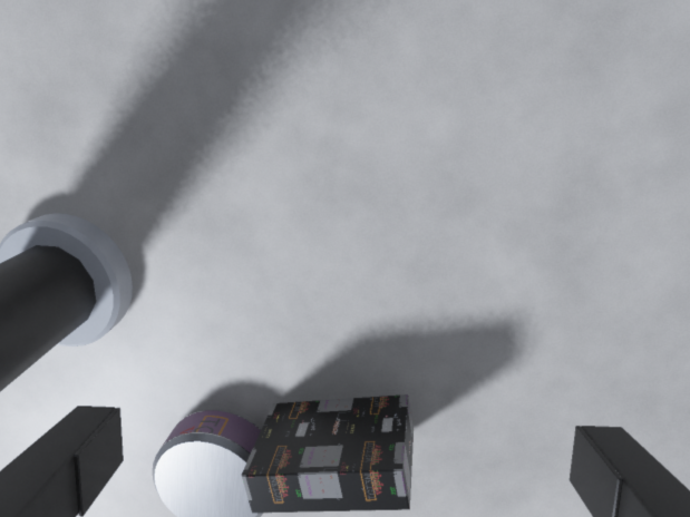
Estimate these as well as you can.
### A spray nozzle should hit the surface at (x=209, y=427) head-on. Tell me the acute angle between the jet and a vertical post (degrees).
90 deg

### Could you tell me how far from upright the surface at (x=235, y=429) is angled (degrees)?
0 deg

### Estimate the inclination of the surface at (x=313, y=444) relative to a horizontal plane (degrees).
90 deg

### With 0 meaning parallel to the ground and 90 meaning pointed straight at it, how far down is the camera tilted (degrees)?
69 deg

